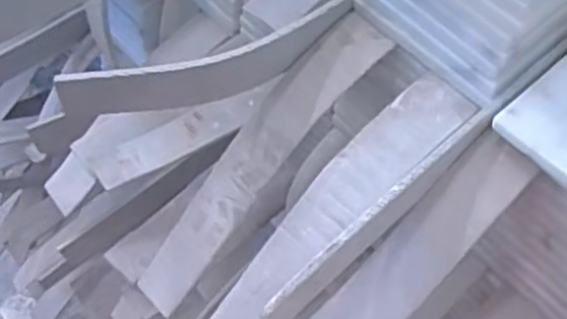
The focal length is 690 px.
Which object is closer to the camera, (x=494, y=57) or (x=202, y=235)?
(x=494, y=57)

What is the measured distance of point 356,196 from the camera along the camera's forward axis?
366mm

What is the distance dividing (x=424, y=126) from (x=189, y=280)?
0.614ft

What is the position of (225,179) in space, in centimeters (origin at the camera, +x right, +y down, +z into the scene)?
(-3.5, 1.2, 42.6)

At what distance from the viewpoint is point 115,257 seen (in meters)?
0.567

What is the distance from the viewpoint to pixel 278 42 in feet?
1.259

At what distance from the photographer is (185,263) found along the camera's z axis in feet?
1.487

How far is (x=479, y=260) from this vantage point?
0.428 m

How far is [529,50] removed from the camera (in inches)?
13.90

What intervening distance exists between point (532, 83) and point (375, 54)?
0.088 meters

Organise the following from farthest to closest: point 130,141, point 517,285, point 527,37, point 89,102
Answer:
point 130,141, point 517,285, point 89,102, point 527,37

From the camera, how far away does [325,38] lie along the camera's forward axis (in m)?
0.402

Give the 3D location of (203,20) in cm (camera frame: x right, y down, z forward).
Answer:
(-6.7, -11.6, 57.6)

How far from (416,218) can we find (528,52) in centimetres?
10.4

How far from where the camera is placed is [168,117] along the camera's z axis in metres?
0.496

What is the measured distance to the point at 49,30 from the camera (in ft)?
2.334

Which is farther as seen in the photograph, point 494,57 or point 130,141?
point 130,141

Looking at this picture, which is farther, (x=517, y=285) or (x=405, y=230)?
(x=517, y=285)

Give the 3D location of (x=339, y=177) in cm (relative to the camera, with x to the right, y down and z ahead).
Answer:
(3.0, 1.0, 37.3)

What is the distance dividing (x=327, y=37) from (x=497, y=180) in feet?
0.419

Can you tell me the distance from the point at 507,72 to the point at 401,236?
0.102 m

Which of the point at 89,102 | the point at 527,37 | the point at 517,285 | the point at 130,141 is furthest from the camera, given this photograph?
the point at 130,141

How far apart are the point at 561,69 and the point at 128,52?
436 millimetres
